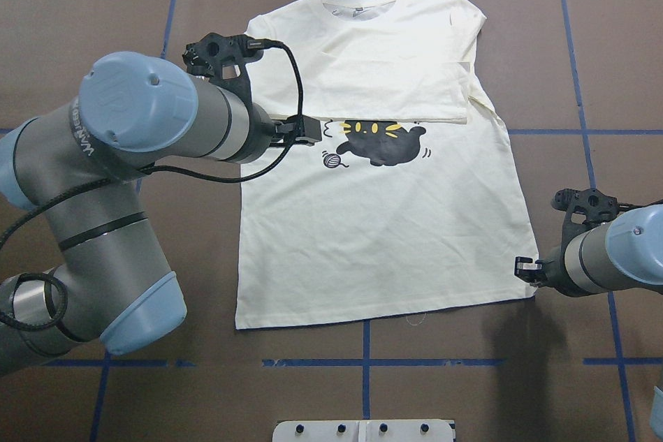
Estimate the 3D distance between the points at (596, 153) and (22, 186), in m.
0.846
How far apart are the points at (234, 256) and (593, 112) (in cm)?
70.4
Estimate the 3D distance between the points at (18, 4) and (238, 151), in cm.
81.4
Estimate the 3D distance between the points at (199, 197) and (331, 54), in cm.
36.4
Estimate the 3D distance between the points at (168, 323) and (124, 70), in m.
0.218
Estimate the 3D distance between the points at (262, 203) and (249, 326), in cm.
20.6
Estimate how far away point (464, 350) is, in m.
0.765
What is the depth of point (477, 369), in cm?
75.6
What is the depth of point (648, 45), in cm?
97.8
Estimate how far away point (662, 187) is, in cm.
86.2
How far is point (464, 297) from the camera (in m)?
0.793
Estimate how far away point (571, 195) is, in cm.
64.4
